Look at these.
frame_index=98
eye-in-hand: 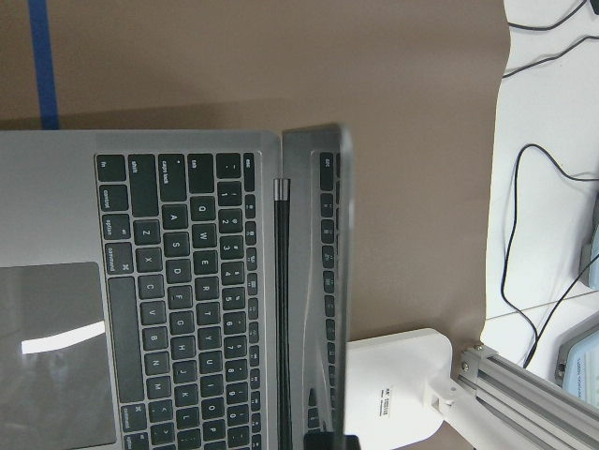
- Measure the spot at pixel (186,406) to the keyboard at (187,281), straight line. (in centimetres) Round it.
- 10 cm
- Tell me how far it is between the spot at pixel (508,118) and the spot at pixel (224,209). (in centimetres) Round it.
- 46 cm
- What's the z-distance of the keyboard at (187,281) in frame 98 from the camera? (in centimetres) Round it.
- 32 cm
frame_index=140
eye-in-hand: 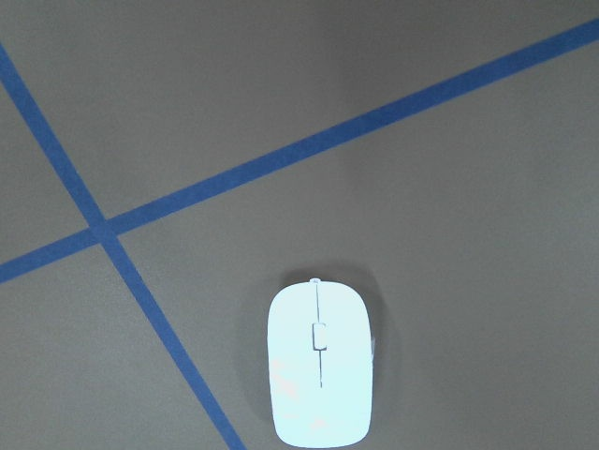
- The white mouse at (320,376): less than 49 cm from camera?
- yes
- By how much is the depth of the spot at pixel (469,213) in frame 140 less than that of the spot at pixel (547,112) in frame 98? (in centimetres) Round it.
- 39 cm
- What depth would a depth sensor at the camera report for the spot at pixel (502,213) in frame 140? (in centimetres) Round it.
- 24 cm
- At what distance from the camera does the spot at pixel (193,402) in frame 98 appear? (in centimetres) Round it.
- 34 cm
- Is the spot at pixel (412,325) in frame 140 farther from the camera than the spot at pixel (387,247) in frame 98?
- no
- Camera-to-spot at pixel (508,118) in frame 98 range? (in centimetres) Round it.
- 60 cm
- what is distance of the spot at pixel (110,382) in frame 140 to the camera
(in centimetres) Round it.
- 27 cm
